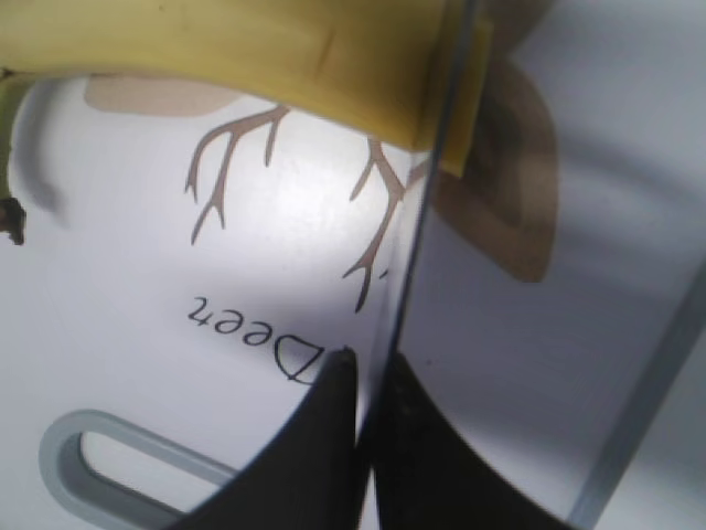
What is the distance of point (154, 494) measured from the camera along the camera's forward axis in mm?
187

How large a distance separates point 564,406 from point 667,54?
0.099m

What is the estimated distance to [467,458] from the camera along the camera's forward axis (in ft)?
0.253

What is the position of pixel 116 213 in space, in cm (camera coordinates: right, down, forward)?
(-7.3, -1.0, 16.6)

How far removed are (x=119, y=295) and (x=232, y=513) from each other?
0.124m

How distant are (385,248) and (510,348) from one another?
4.6 centimetres

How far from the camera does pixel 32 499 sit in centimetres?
19.0

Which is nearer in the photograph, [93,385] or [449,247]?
[449,247]

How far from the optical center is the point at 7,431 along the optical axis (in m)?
0.186

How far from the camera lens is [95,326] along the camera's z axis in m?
0.174

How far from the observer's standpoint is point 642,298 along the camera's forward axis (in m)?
0.151

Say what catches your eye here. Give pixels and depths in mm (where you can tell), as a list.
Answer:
- banana (255, 50): 120 mm
- blade (415, 232)

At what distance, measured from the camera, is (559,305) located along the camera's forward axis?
154 mm

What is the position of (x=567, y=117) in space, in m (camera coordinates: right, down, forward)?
(0.056, -0.034, 0.144)

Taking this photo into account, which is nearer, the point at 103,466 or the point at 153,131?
the point at 153,131

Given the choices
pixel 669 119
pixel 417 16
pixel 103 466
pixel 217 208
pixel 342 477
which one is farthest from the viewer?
pixel 103 466

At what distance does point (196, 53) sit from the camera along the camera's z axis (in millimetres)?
123

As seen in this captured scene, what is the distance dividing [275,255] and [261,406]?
0.049m
